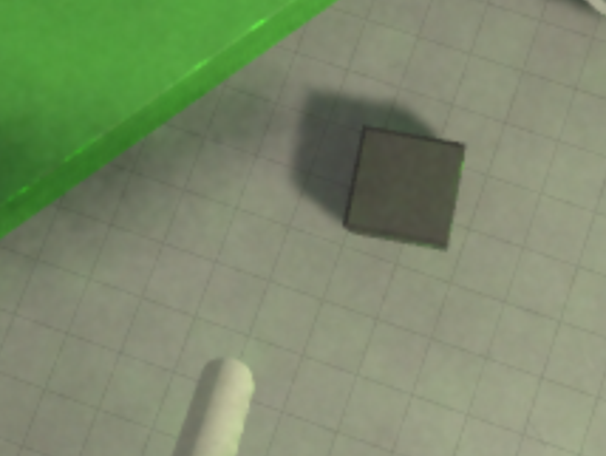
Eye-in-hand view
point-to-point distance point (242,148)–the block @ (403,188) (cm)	6.2
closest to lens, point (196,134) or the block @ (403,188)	block @ (403,188)
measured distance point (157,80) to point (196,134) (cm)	2.5
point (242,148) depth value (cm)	26.7
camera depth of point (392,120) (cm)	25.9
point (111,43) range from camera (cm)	25.4
